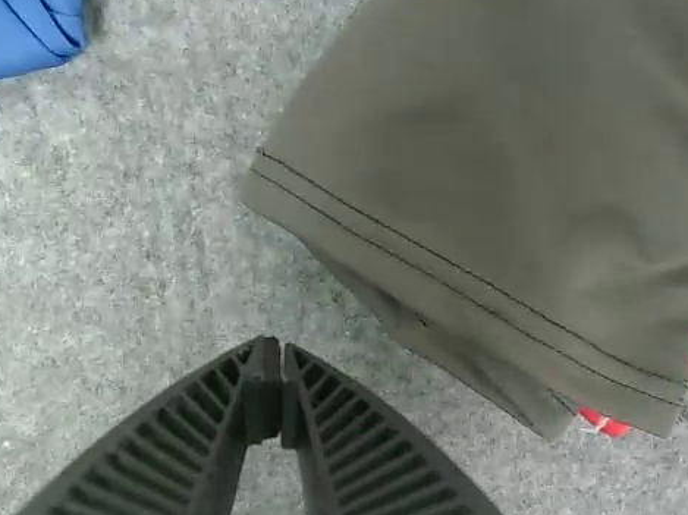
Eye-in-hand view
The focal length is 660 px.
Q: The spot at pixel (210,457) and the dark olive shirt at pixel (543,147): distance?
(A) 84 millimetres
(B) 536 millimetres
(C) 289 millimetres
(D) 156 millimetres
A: D
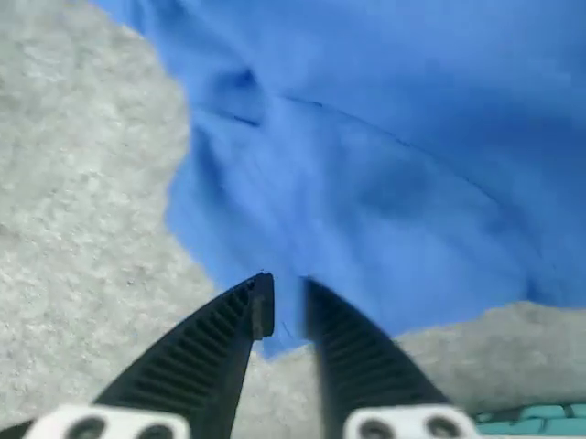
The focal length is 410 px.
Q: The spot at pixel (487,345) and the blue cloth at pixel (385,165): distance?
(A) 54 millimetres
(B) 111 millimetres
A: B
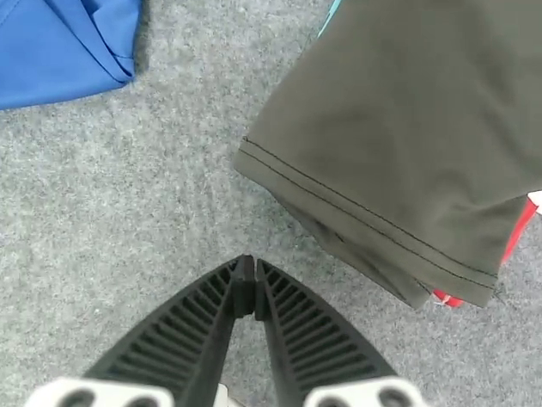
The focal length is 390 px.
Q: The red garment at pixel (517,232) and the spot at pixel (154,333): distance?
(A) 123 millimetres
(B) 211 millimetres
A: B
